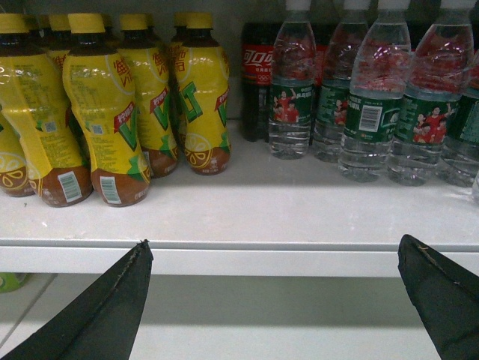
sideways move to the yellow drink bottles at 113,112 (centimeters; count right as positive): -14
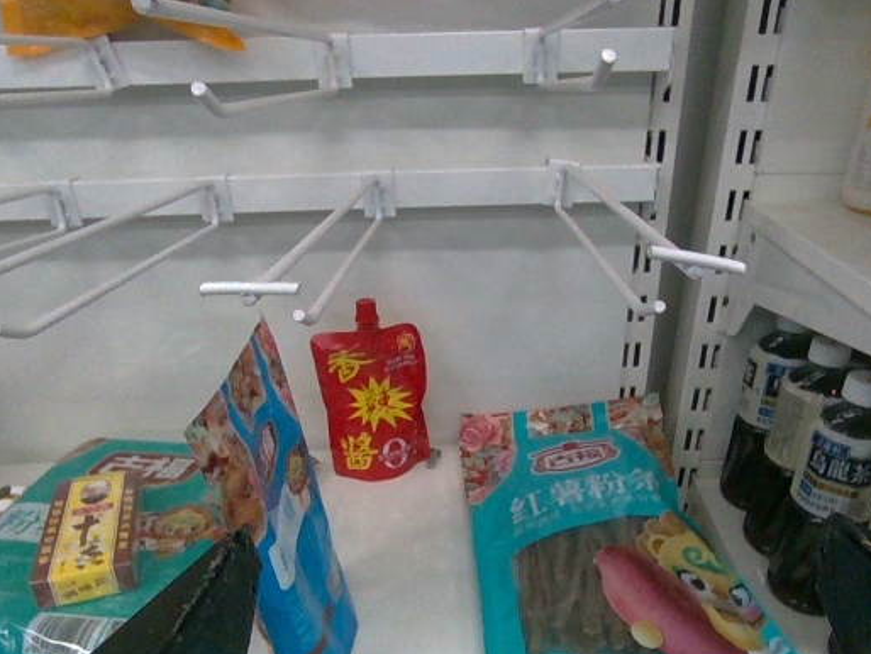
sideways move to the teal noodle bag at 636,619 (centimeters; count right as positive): +10
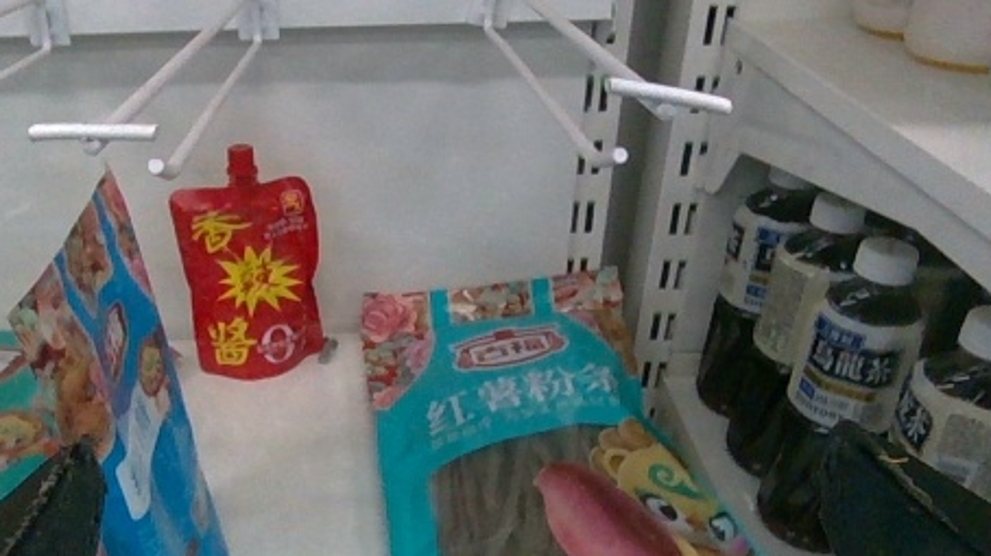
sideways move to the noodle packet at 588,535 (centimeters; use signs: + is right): +10
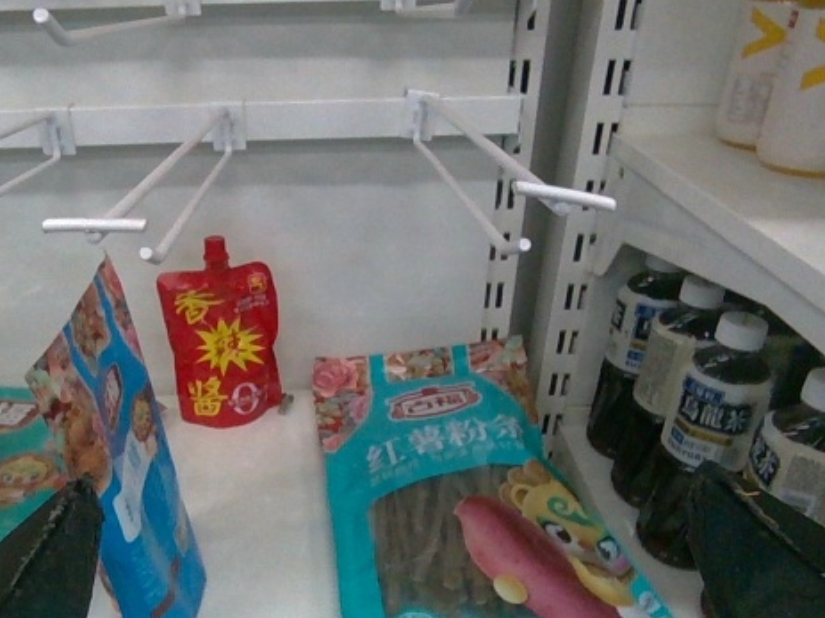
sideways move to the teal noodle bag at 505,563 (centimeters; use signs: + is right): +11
